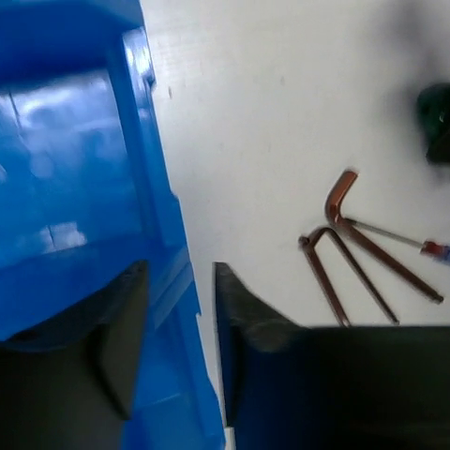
Q1. Suppose the robot spins its wrist half a turn around the camera's viewing axis. Would the red-and-blue screwdriver seen at (x=448, y=255) then appear left or right of the thin metal rod seen at (x=354, y=222)?
A1. left

Q2. Which way should the thin metal rod seen at (x=354, y=222) slide to get farther from the centre of the photo, right or left?
A2. right

Q3. If this photo were mirrored left to right, would the part of the blue bin seen at (x=36, y=192) end up on the right half?
A3. yes

